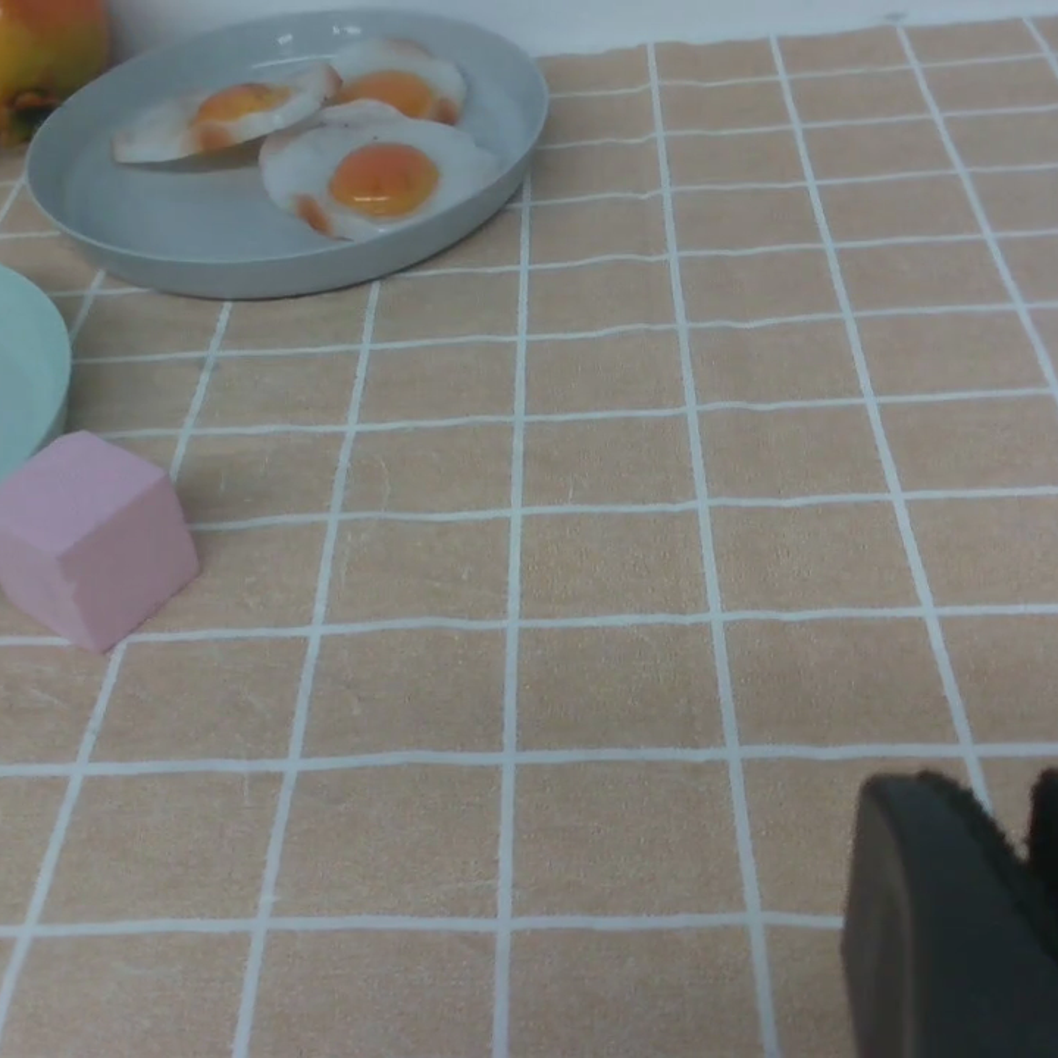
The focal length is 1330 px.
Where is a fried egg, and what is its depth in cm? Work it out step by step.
Location: (200, 122)
Opposite edges: (113, 143), (336, 90)
Size in pixels = √((336 - 113)² + (143 - 90)²) = 229 px
Real size ≈ 8.9 cm
Distance = focal length · real size / size in pixels = 1330 · 8.9 / 229 = 51.7 cm
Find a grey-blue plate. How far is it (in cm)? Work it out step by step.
Location: (181, 225)
Opposite edges: (38, 205), (549, 103)
Size in pixels = √((549 - 38)² + (205 - 103)²) = 521 px
Real size ≈ 18.3 cm
Distance = focal length · real size / size in pixels = 1330 · 18.3 / 521 = 46.7 cm
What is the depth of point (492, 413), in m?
0.38
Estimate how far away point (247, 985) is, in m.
0.26
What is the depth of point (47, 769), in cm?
30.2
